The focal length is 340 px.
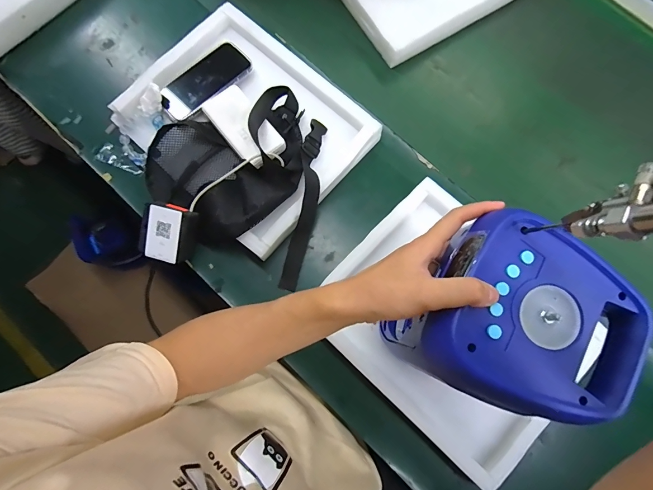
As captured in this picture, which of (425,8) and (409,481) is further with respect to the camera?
(425,8)

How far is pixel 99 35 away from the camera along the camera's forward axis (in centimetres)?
62.2

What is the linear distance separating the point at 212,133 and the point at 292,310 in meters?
0.370

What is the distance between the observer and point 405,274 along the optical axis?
0.993ft

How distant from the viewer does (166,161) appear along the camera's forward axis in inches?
21.87

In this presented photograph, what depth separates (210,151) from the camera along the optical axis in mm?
558

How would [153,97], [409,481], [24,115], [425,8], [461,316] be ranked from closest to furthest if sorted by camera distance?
1. [461,316]
2. [409,481]
3. [153,97]
4. [425,8]
5. [24,115]

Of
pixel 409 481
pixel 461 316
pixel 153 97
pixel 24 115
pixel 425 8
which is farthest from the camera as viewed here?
pixel 24 115

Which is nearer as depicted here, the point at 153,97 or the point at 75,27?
the point at 153,97

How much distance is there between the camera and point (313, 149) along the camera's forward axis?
21.60 inches

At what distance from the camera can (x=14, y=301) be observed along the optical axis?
1.424m

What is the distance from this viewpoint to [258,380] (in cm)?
51.6

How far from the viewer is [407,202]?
1.732 ft

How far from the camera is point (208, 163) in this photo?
0.554 m

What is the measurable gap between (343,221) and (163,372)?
0.336 metres

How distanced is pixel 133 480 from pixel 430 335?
253mm

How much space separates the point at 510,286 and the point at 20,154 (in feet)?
5.558

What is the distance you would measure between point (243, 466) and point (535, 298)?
34.6 cm

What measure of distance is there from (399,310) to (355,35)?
57.7 centimetres

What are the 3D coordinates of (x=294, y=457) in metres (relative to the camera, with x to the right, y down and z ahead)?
(-0.042, 0.280, 0.451)

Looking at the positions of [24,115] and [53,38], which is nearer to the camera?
[53,38]

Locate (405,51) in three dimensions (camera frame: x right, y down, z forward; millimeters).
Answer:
(138, -341, 605)

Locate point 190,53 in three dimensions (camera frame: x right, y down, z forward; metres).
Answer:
(-0.230, -0.325, 0.582)
